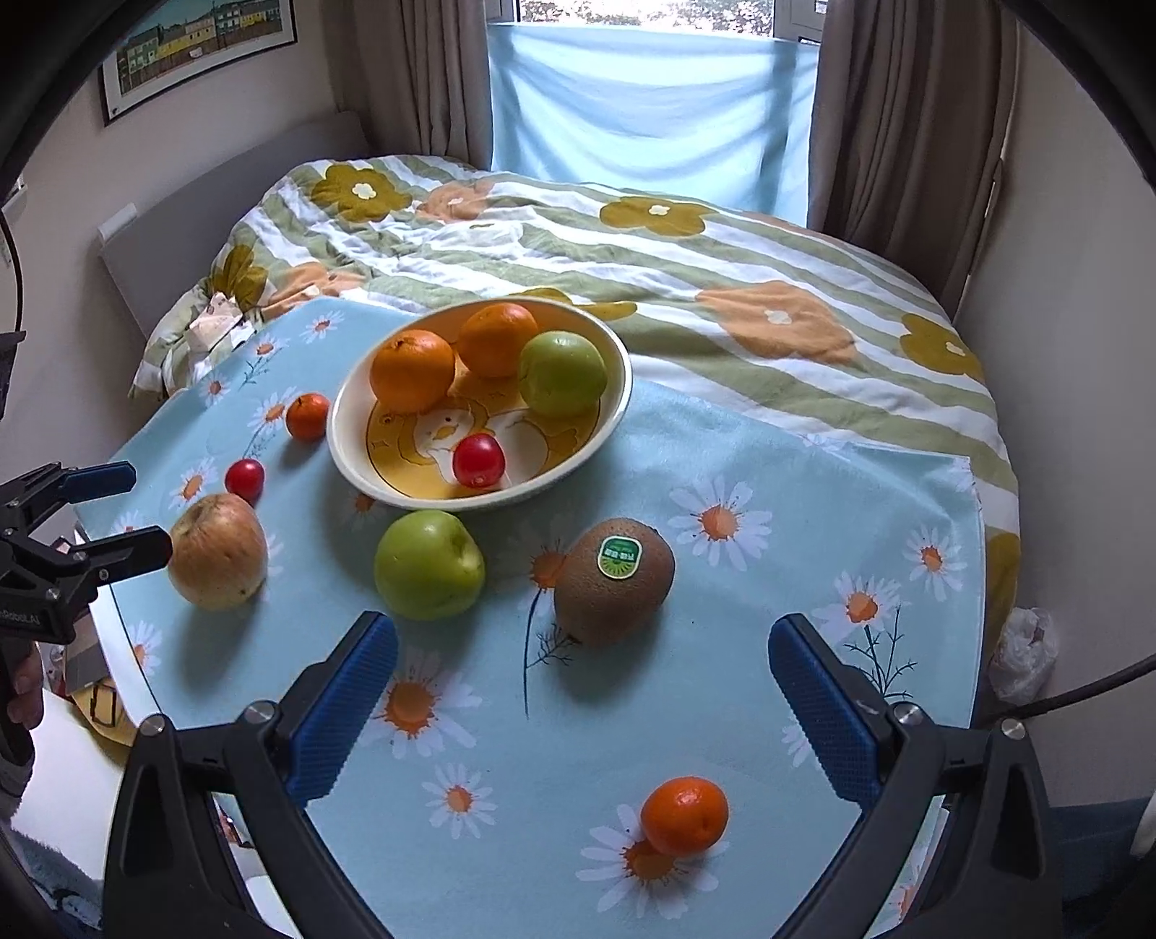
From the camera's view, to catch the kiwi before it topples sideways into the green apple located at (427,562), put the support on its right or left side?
left

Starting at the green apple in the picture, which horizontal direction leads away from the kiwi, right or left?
left

